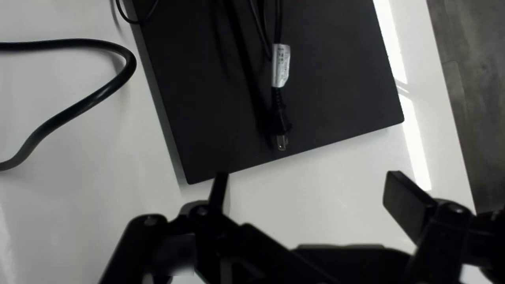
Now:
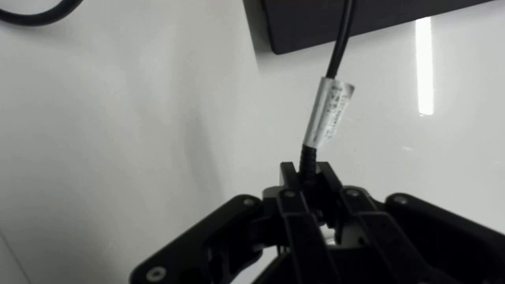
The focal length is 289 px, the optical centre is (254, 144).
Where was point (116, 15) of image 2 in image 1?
[63, 158]
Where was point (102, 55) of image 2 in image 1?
[49, 189]
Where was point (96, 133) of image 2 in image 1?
[37, 255]
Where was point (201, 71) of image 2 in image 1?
[132, 198]
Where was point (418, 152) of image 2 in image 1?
hidden
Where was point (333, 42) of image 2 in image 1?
[243, 169]
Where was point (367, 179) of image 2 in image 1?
out of view
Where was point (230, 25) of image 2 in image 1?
[155, 160]
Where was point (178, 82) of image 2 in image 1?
[112, 208]
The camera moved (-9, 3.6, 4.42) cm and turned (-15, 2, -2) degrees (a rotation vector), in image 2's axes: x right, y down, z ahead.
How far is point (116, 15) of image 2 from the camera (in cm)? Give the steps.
Same point in image 1: (63, 158)
Lens distortion: small
Without the rotation = (63, 158) rotated by (15, -2, 2) degrees = (44, 73)
Shift in x = 44 - 116 = -72 px
Pixels from centre = 44 - 254 = -210 px
Depth = (focal length · move right - pixels from centre · move ahead) / shift = (289 · (-9) - (-210) · 4.42) / (-72) = (-2601 - (-928.2)) / (-72) = -1672.8 / (-72) = 23.2 cm
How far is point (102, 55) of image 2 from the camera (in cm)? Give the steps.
Same point in image 1: (49, 189)
Lens distortion: small
Without the rotation = (49, 189) rotated by (15, -2, 2) degrees = (34, 106)
Shift in x = 34 - 102 = -68 px
Pixels from centre = 34 - 254 = -220 px
Depth = (focal length · move right - pixels from centre · move ahead) / shift = (289 · (-9) - (-220) · 4.42) / (-68) = (-2601 - (-972.4)) / (-68) = -1628.6 / (-68) = 23.9 cm
